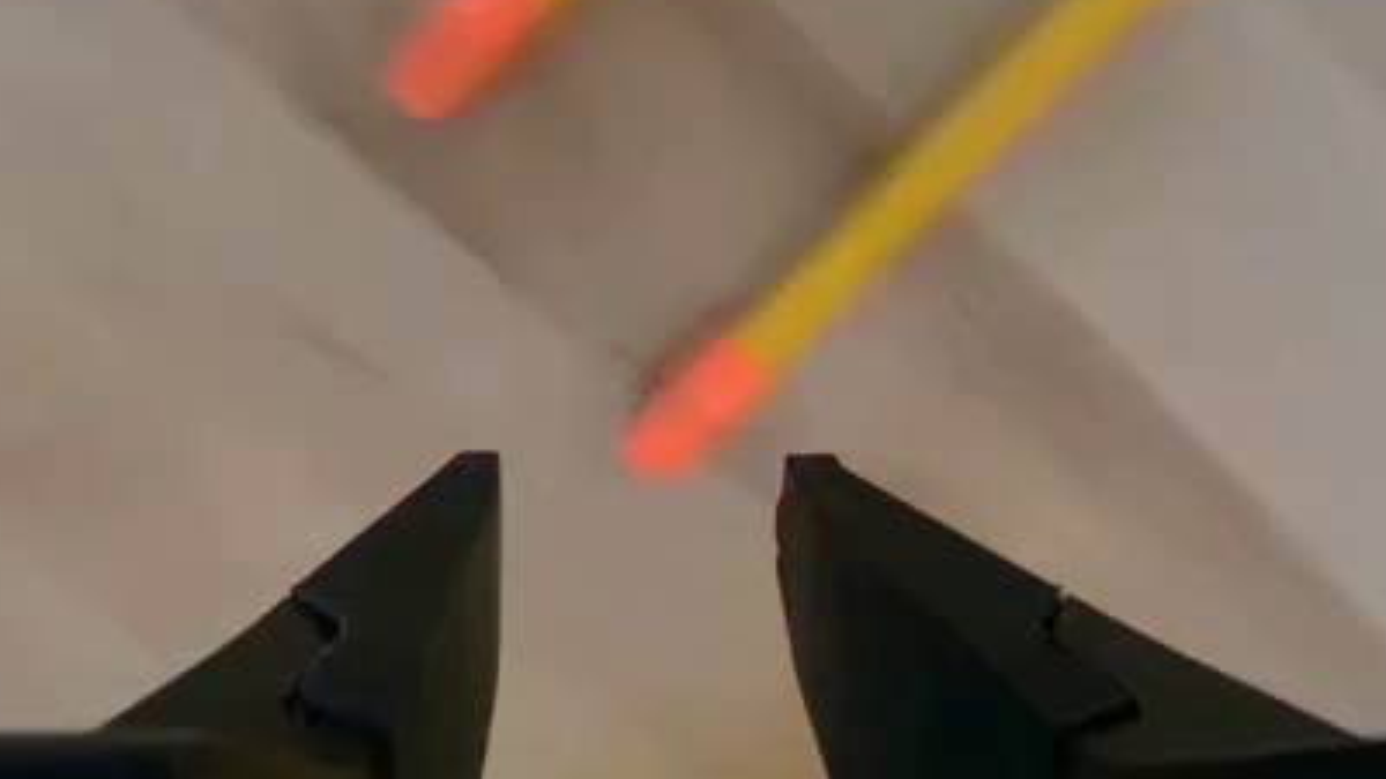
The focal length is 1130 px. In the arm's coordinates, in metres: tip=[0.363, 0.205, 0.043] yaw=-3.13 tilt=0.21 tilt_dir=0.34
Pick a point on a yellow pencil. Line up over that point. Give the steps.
Yellow pencil: pixel (718, 382)
Spot straight below the gripper: (693, 296)
Gap right in the picture ≈ 0.005 m
Gap up in the picture ≈ -0.009 m
Picture right, in the arm's axes = (cos(yaw), sin(yaw)) = (cos(-3.13), sin(-3.13)) = (-1.000, -0.012)
Picture up, in the arm's axes = (-sin(yaw), cos(yaw)) = (0.012, -1.000)
Move = gap right × picture right + gap up × picture up = 0.005 × (-1.000, -0.012) + (-0.009) × (0.012, -1.000) = (-0.005, 0.009) m
Target = tip + move = (0.363, 0.205) + (-0.005, 0.009) = (0.358, 0.214) m
Length of the move = √((-0.005)² + 0.009²) = 0.010 m
Already lined up (within 0.02 m)? 0.010 < 0.02, so yes
